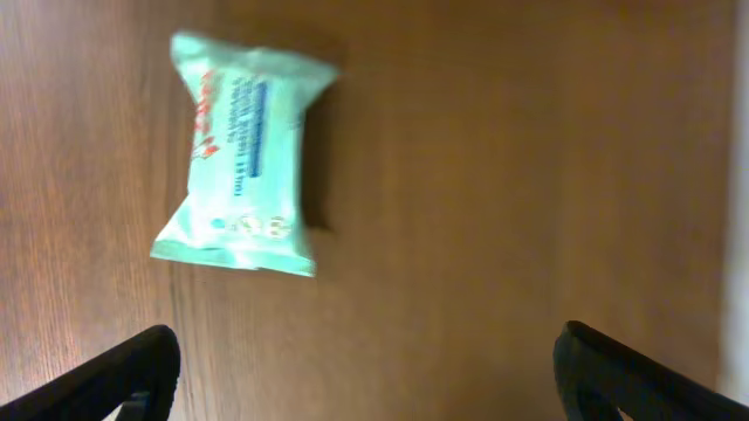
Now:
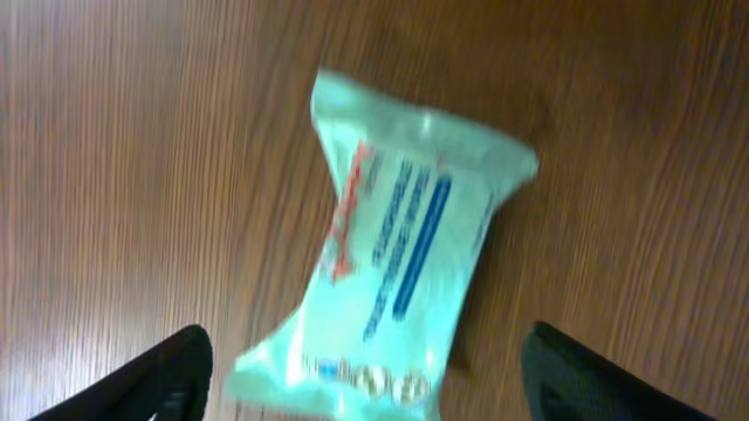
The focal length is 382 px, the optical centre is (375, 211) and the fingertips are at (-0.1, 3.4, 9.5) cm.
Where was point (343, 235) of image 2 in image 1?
[205, 127]
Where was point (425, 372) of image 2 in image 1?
[282, 211]
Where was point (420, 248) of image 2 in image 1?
[260, 128]
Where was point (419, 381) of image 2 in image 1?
[282, 218]
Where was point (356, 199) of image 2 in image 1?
[209, 104]
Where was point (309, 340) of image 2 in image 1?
[200, 206]
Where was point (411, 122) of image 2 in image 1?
[245, 55]
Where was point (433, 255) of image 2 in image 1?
[267, 130]
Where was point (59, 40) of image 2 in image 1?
out of view
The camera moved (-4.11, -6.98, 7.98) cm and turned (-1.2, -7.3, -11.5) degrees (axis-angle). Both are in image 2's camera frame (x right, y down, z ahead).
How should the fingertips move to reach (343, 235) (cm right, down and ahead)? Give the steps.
Match in image 1: (205, 127)
Lens distortion: small
Corrected for the turn = (205, 127) rotated by (1.2, 7.3, 11.5) degrees = (279, 96)
Disparity in y = 96 - 235 = -139 px
Pixels from centre = 96 - 211 = -115 px
Depth = (focal length * move down - pixels from centre * move ahead) / disparity = (382 * (-6.98) - (-115) * 7.98) / (-139) = (-2666.36 - (-917.7)) / (-139) = -1748.66 / (-139) = 12.6 cm
Right of the camera = (x - centre x) * depth / focal length = (343 - 375) * 12.6 / 382 = -1.1 cm
Down from the camera = (y - centre y) * depth / focal length = (235 - 211) * 12.6 / 382 = 0.8 cm
Offset = (right, down, depth) - fingertips = (-1.1, 0.8, 12.6) - (-0.1, 3.4, 9.5) = (-1.0, -2.6, 3.1) cm
Between the fingers? no
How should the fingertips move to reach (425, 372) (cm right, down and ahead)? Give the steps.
Match in image 1: (282, 211)
Lens distortion: small
Corrected for the turn = (282, 211) rotated by (1.2, 7.3, 11.5) degrees = (335, 190)
Disparity in y = 190 - 372 = -182 px
Pixels from centre = 190 - 211 = -21 px
Depth = (focal length * move down - pixels from centre * move ahead) / disparity = (382 * (-6.98) - (-21) * 7.98) / (-182) = (-2666.36 - (-167.58)) / (-182) = -2498.78 / (-182) = 13.7 cm
Right of the camera = (x - centre x) * depth / focal length = (425 - 375) * 13.7 / 382 = 1.8 cm
Down from the camera = (y - centre y) * depth / focal length = (372 - 211) * 13.7 / 382 = 5.8 cm
Offset = (right, down, depth) - fingertips = (1.8, 5.8, 13.7) - (-0.1, 3.4, 9.5) = (1.9, 2.4, 4.2) cm
Between the fingers? no
